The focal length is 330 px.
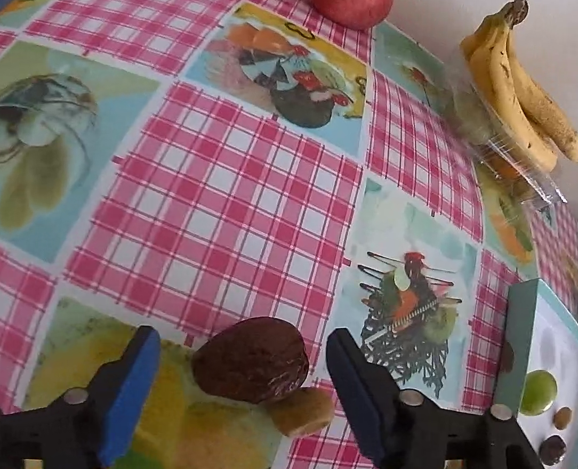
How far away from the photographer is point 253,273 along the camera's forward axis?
148 mm

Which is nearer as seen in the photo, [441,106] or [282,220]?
[282,220]

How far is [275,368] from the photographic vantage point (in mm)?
111

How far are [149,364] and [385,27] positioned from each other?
38.0 centimetres

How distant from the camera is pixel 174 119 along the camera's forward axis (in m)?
0.155

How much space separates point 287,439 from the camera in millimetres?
129

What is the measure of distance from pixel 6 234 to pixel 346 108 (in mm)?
211

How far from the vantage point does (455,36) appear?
0.305 m

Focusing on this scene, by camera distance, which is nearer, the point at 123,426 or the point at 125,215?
the point at 123,426

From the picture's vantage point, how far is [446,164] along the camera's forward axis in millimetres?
240

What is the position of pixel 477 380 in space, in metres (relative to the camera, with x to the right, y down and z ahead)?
(0.142, 0.102, 0.193)

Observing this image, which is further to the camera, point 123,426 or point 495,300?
point 495,300

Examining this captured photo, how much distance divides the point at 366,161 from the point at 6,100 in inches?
8.55

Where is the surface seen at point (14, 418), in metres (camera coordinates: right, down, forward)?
(-0.068, 0.048, 0.051)

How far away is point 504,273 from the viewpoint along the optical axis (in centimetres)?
23.4

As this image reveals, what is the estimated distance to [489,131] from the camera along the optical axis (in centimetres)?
23.8

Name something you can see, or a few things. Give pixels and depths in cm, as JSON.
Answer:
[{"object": "dark fruit", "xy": [250, 366], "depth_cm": 10.9}]

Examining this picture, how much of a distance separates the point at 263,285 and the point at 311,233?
0.126ft
